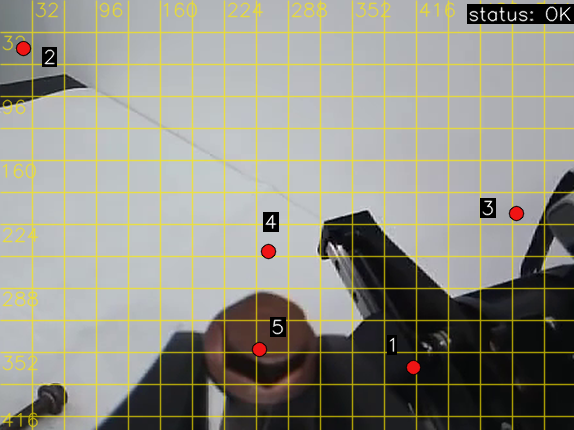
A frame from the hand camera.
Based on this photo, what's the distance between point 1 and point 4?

Looks like 46.3 cm.

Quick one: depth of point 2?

I'd say 86.3 cm.

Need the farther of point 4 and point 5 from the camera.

point 4

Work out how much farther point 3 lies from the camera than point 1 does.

by 48.1 cm

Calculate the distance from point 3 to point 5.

About 61.4 cm apart.

